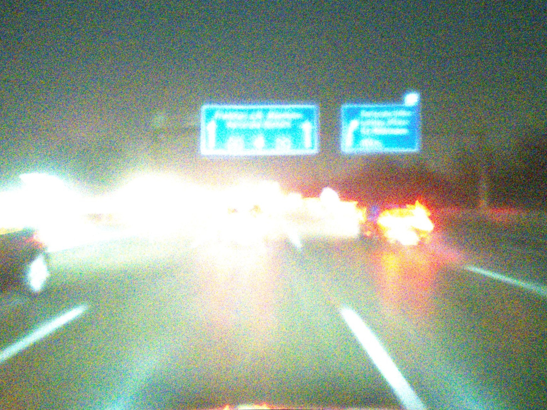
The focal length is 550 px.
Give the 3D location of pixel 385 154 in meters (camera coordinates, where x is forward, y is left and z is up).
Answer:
(43.84, -8.91, 3.82)

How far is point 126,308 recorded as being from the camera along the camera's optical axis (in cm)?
778

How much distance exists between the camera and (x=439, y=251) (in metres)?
17.1

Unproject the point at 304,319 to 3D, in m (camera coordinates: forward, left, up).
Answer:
(7.23, -0.40, -1.44)

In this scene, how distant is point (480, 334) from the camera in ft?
21.7

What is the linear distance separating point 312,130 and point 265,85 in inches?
198

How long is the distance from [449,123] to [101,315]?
1574 inches

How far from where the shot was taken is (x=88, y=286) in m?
9.96

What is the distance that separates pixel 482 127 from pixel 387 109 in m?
7.83

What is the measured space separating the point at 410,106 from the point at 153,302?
1526 inches

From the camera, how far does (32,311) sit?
766 centimetres

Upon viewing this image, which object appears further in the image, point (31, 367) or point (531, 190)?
point (531, 190)

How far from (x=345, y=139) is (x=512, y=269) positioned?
31.3 metres

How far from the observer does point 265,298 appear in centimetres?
888

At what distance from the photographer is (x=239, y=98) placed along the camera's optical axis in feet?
143

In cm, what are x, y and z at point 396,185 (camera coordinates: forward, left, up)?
(4396, -980, 152)

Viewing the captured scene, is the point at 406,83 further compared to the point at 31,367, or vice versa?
the point at 406,83

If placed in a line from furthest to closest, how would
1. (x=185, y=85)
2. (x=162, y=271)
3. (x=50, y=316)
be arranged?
(x=185, y=85) → (x=162, y=271) → (x=50, y=316)

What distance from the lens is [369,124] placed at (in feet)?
144

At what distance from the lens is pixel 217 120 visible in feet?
144

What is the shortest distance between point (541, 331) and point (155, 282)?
652cm

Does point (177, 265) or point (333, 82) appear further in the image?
point (333, 82)

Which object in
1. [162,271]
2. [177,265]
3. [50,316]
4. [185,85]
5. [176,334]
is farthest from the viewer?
[185,85]
